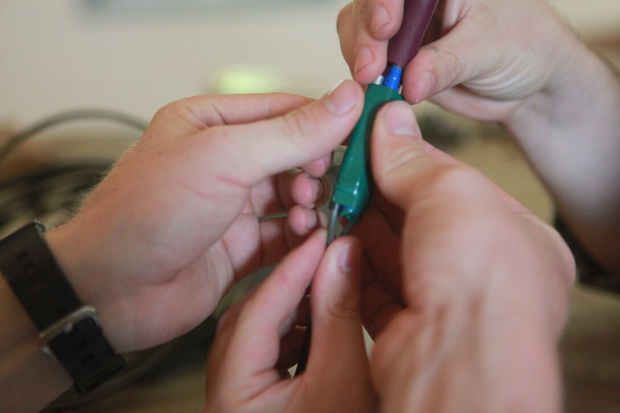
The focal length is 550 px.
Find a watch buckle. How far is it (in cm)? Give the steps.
Position in the image: (65, 327)
Edges: (39, 344), (93, 307)
Span in the image = √((93 - 39)² + (344 - 307)²) = 65 px
Real span ≈ 2.6 cm
Distance from the camera = focal length × real span / span in the image = 550 × 2.6 / 65 = 22.0 cm
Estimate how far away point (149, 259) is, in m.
0.23
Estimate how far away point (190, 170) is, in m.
0.21
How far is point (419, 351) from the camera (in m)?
0.16
